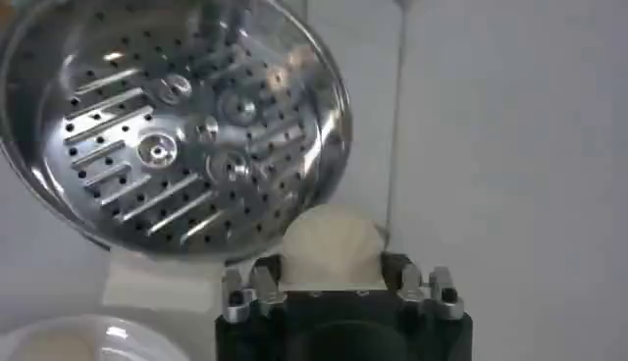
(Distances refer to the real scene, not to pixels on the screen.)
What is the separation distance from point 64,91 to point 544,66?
0.732 meters

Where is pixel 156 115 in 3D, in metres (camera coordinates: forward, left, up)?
(0.329, 0.166, 0.072)

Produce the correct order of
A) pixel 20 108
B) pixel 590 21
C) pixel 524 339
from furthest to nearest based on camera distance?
pixel 590 21 → pixel 524 339 → pixel 20 108

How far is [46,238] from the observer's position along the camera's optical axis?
38.2cm

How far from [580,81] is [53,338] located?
910 mm

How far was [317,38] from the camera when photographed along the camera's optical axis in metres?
0.335

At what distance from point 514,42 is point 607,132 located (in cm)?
25.2

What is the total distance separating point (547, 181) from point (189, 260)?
548 mm

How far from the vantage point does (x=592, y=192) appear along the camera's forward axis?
549 millimetres

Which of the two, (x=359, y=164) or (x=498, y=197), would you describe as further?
(x=359, y=164)

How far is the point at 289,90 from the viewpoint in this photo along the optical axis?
14.43 inches

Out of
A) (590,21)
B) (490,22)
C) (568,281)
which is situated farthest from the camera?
(590,21)

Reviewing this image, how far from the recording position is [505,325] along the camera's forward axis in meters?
0.418

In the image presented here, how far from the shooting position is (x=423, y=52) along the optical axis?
584mm

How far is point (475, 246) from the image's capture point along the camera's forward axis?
1.502ft

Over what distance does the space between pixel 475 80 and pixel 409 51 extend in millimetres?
154

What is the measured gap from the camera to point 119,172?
30.2cm

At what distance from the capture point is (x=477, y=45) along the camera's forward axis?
1.794 ft

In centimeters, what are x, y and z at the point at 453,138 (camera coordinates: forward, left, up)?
(52.2, -22.5, 7.6)

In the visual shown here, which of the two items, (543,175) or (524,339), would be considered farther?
(543,175)

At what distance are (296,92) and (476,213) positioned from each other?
1.058 feet

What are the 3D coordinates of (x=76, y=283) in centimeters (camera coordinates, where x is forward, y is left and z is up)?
(37.9, 28.9, -11.7)

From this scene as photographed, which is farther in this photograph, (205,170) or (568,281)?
(568,281)
